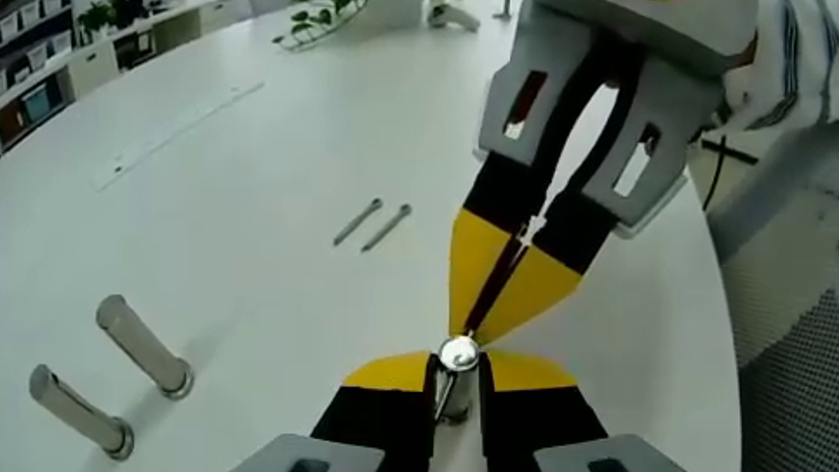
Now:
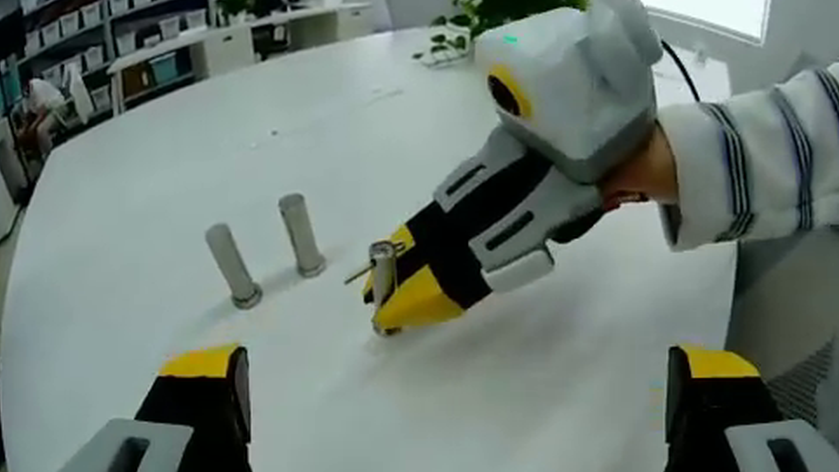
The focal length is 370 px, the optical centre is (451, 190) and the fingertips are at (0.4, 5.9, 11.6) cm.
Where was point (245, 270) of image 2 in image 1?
[94, 413]
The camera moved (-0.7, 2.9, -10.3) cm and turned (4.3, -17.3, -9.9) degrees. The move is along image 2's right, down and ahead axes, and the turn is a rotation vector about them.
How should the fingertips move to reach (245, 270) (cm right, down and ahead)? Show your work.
Same point in image 1: (94, 413)
Lens distortion: too large to triangulate
Depth ~ 23.1 cm
Right of the camera ~ -14.7 cm
Down from the camera ~ 5.7 cm
From the fingertips = (right, down, depth) - fingertips = (-14.7, 5.7, 23.1) - (0.4, 5.9, 11.6) = (-15.1, -0.2, 11.5) cm
Between the fingers? no
